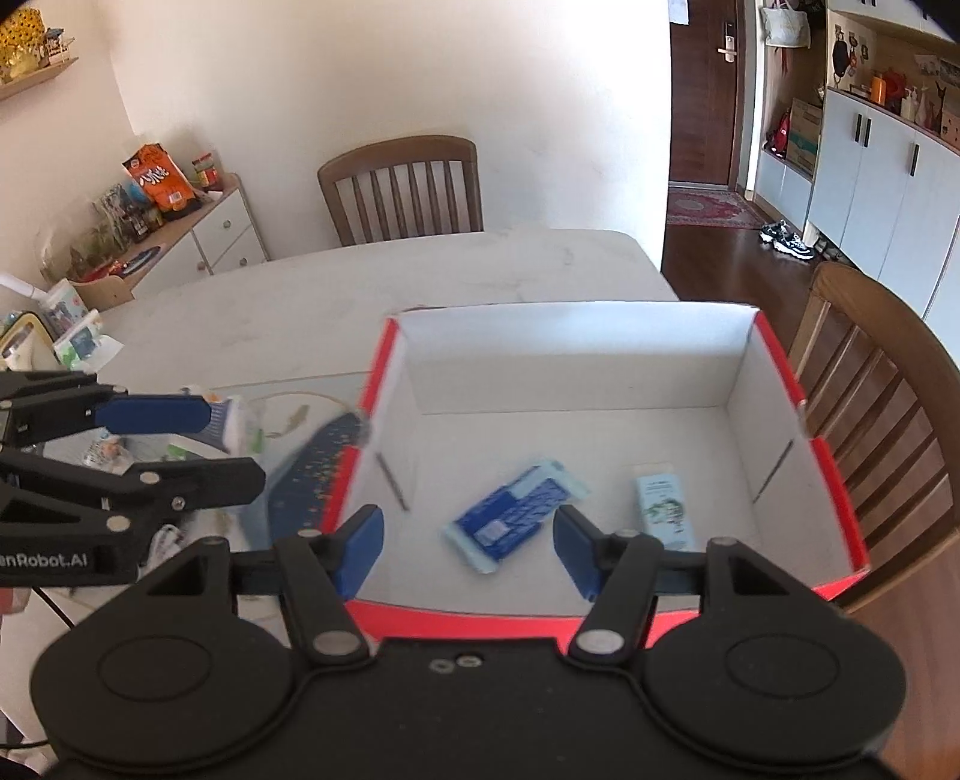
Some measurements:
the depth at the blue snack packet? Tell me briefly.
Estimated at 297 millimeters.
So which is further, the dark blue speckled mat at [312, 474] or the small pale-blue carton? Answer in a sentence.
I think the dark blue speckled mat.
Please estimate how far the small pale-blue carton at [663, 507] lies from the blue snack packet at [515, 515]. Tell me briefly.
~100 millimeters
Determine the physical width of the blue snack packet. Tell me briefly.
roughly 42 millimeters
